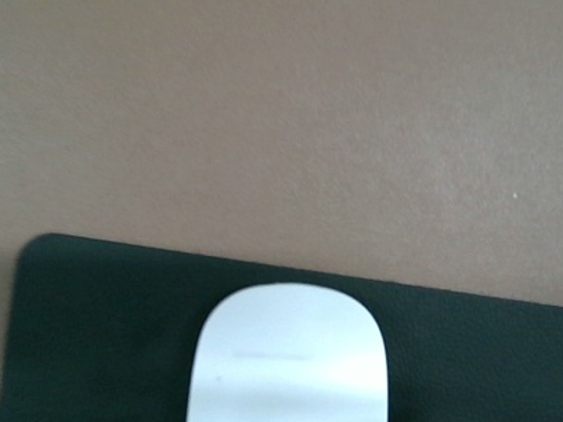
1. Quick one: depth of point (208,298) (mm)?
Around 169 millimeters.
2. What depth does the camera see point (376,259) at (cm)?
I'd estimate 16.8 centimeters.
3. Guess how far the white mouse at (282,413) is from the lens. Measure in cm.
Looks like 15.7 centimeters.
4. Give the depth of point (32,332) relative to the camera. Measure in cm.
About 17.0 centimeters from the camera.
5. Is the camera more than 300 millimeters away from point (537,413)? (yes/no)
no
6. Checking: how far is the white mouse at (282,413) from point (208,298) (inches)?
~1.7 inches
